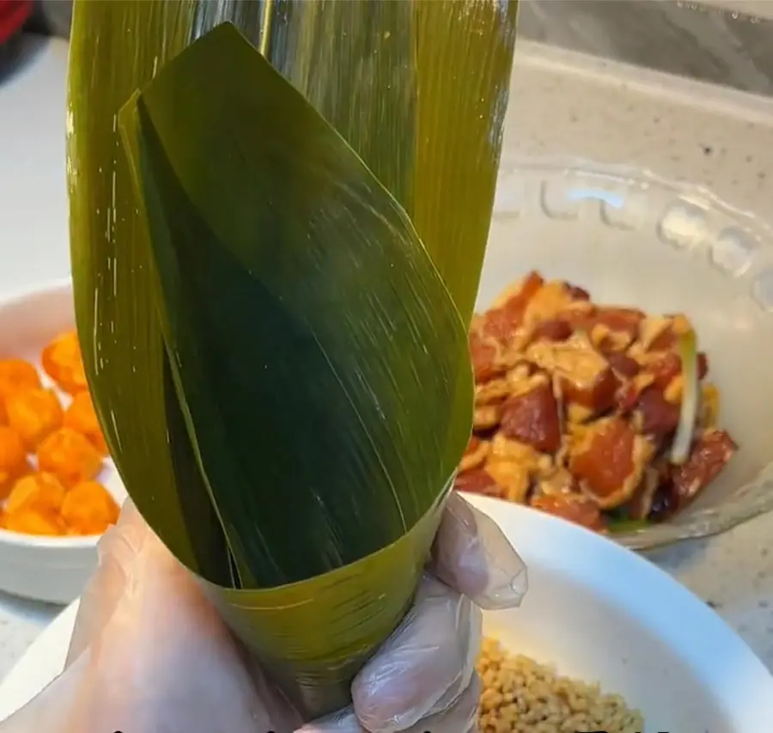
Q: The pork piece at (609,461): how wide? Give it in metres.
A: Around 0.037 metres across.
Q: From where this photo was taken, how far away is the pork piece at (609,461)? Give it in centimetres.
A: 66.2 centimetres, roughly.
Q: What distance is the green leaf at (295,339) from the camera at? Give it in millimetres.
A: Roughly 423 millimetres from the viewpoint.
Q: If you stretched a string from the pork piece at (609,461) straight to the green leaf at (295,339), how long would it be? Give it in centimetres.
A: It comes to 26.8 centimetres.
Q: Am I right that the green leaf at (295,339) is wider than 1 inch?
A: Yep.
